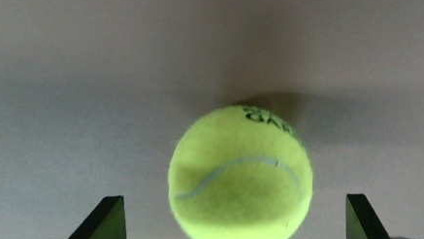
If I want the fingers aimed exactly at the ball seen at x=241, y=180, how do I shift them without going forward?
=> right: 0.3 centimetres; up: 1.7 centimetres
